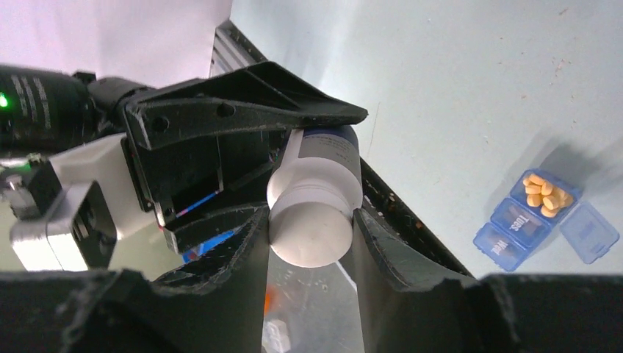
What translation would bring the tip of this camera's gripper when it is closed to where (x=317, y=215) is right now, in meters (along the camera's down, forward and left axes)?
(-0.001, -0.014, -0.002)

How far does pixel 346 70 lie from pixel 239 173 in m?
0.243

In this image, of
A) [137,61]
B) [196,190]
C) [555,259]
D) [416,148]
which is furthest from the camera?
[137,61]

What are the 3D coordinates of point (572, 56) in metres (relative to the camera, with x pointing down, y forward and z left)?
(-0.088, 0.228, -0.189)

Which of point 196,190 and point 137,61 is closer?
point 196,190

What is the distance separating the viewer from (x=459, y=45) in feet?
0.950

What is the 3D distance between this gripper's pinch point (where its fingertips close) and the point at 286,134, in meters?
0.066

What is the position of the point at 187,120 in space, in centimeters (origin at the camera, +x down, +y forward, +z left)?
(-2.9, 15.8, 6.4)

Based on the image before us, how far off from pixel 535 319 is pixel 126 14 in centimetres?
72.8

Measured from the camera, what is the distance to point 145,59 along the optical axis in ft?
2.124

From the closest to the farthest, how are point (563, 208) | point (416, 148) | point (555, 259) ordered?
point (563, 208) → point (555, 259) → point (416, 148)

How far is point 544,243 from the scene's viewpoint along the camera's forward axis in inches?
10.31

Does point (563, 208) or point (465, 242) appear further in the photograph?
point (465, 242)

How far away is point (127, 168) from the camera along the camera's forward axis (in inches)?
6.76

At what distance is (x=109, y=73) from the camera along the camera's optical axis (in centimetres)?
62.9

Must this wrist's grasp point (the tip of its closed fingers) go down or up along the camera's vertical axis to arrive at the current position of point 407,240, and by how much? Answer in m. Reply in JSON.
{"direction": "down", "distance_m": 0.059}

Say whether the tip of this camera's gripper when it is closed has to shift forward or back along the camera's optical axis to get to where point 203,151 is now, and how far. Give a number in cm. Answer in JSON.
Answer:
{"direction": "forward", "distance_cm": 4.6}

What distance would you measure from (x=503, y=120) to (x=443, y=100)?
0.198 ft

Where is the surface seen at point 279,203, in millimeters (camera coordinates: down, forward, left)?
(11, 139, 15)

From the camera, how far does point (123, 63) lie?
2.070 feet

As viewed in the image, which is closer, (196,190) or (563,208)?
(196,190)

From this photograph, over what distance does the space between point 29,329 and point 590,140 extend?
0.305m

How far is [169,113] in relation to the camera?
152 mm

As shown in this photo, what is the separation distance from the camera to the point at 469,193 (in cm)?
30.6

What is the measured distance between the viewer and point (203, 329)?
0.062 meters

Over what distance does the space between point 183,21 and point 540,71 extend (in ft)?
2.080

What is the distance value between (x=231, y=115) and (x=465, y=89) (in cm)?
22.7
